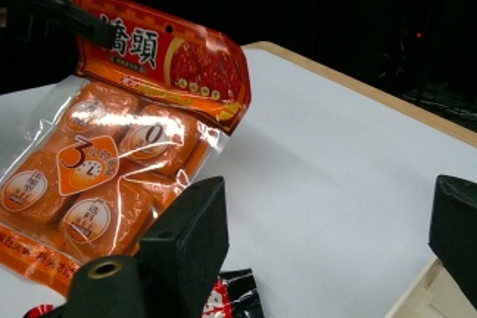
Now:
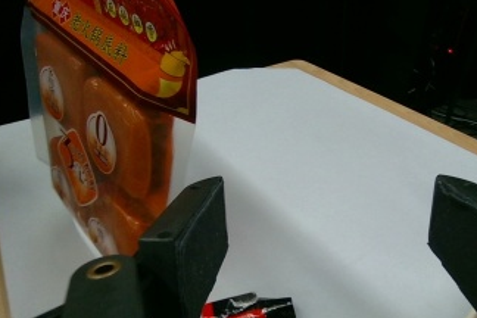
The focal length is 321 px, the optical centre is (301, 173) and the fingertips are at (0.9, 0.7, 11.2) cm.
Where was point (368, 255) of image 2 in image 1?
[331, 226]
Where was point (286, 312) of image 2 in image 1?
[246, 283]
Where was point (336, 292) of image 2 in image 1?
[297, 262]
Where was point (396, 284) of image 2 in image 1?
[357, 253]
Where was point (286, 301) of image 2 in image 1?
[246, 272]
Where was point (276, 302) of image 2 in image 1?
[236, 274]
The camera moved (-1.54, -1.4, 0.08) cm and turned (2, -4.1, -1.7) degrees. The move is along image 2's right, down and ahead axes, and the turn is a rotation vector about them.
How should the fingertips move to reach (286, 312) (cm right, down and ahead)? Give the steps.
In image 1: (246, 283)
Lens distortion: small
With the camera's turn undone = (246, 283) rotated by (-2, 4.1, 1.7) degrees = (265, 293)
Disparity in x = 265 - 286 = -21 px
Pixels from centre = 265 - 301 = -36 px
Depth = (focal length * move right - pixels from centre * move ahead) / disparity = (321 * (-1.54) - (-36) * 0.08) / (-21) = (-494.34 - (-2.88)) / (-21) = -491.46 / (-21) = 23.4 cm
Right of the camera = (x - centre x) * depth / focal length = (286 - 301) * 23.4 / 321 = -1.1 cm
Down from the camera = (y - centre y) * depth / focal length = (312 - 173) * 23.4 / 321 = 10.1 cm
Offset = (right, down, depth) - fingertips = (-1.1, 10.1, 23.4) - (0.9, 0.7, 11.2) = (-2.0, 9.4, 12.2) cm
Would closing now pinch that exact spot? no
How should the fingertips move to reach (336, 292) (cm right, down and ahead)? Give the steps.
In image 1: (297, 262)
Lens distortion: small
With the camera's turn undone = (297, 262) rotated by (-2, 4.1, 1.7) degrees = (317, 275)
Disparity in x = 317 - 336 = -19 px
Pixels from centre = 317 - 301 = 16 px
Depth = (focal length * move right - pixels from centre * move ahead) / disparity = (321 * (-1.54) - 16 * 0.08) / (-19) = (-494.34 - 1.28) / (-19) = -495.62 / (-19) = 26.1 cm
Right of the camera = (x - centre x) * depth / focal length = (336 - 301) * 26.1 / 321 = 2.8 cm
Down from the camera = (y - centre y) * depth / focal length = (292 - 173) * 26.1 / 321 = 9.7 cm
Offset = (right, down, depth) - fingertips = (2.8, 9.7, 26.1) - (0.9, 0.7, 11.2) = (1.9, 9.0, 14.9) cm
Would closing now pinch that exact spot? no
